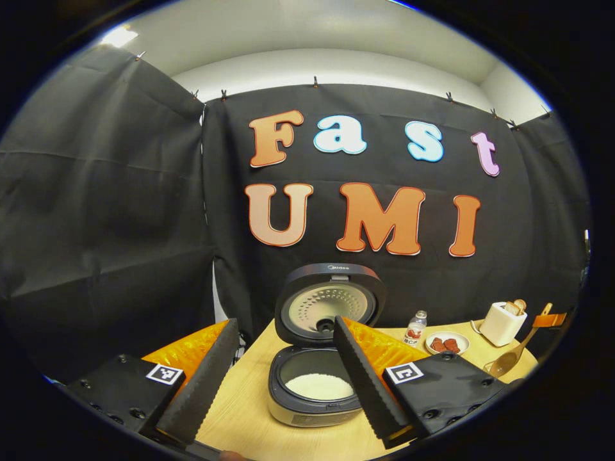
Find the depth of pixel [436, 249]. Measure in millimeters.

approximately 771 millimeters

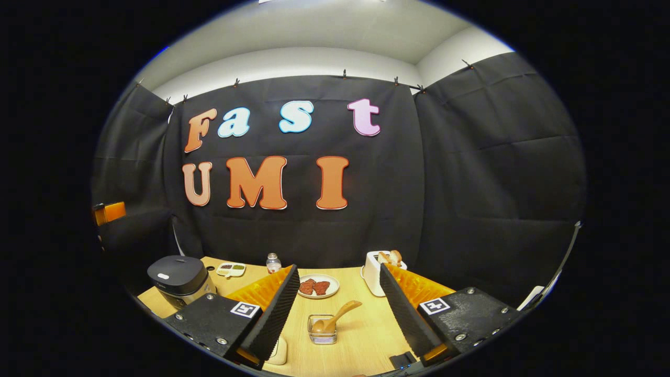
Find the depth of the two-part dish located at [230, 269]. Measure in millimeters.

approximately 669 millimeters

